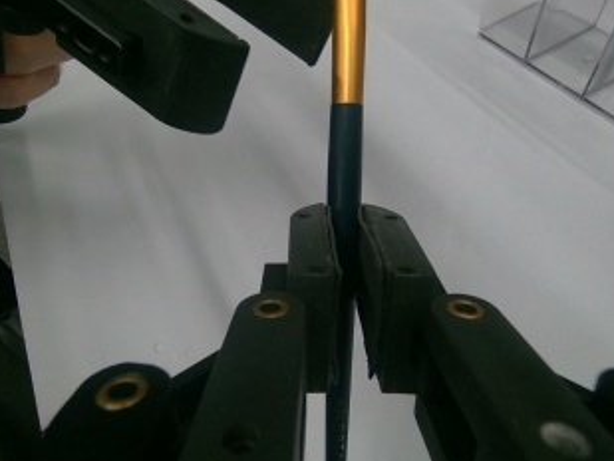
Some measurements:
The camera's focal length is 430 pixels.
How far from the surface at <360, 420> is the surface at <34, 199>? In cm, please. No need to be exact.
about 21 centimetres
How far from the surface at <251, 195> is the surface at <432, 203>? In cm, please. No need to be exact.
about 9 centimetres
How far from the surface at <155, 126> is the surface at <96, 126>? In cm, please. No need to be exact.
about 4 centimetres
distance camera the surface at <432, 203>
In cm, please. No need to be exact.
about 21 centimetres
